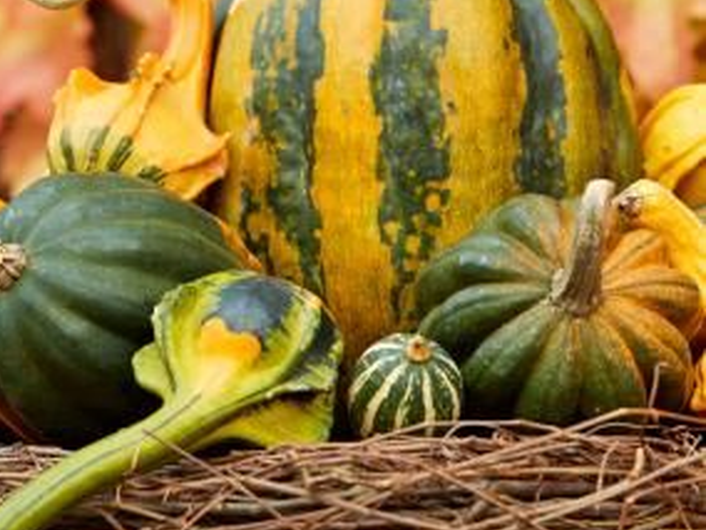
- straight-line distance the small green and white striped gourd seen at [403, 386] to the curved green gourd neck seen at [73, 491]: 16 centimeters
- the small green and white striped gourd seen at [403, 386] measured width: 5 centimeters
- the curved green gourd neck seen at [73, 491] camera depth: 142 centimeters
